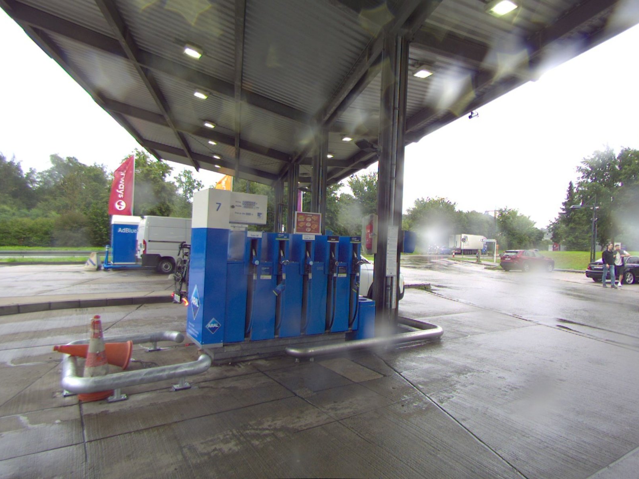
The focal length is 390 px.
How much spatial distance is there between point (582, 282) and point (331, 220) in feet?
127

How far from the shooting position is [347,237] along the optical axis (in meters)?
5.70

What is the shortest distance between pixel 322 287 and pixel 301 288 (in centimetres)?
32

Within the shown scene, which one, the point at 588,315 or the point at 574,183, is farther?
the point at 574,183

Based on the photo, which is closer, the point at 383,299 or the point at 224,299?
the point at 224,299

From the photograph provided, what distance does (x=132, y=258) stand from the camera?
1906cm

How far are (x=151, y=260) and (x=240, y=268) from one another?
13564 millimetres

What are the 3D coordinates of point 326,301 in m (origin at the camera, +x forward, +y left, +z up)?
(5.53, -0.10, -0.85)

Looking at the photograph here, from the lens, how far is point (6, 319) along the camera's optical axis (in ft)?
22.4

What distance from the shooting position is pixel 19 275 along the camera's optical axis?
45.9 ft

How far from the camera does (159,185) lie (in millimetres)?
41888

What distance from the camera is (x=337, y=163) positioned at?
1934 cm

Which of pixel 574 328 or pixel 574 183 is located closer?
pixel 574 328

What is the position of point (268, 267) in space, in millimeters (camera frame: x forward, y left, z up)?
(5055, 649, -341)

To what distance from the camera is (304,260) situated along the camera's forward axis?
5.29 metres

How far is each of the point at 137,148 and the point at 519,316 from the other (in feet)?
143

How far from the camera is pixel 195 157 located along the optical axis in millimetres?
21037

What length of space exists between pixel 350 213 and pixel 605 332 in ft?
181

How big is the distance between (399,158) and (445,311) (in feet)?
12.0

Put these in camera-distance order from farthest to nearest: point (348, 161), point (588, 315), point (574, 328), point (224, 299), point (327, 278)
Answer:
point (348, 161)
point (588, 315)
point (574, 328)
point (327, 278)
point (224, 299)

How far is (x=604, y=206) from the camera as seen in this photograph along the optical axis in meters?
46.7

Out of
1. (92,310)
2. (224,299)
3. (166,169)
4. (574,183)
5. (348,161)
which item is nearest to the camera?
(224,299)

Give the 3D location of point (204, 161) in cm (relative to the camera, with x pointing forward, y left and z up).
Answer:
(2395, 700, 457)
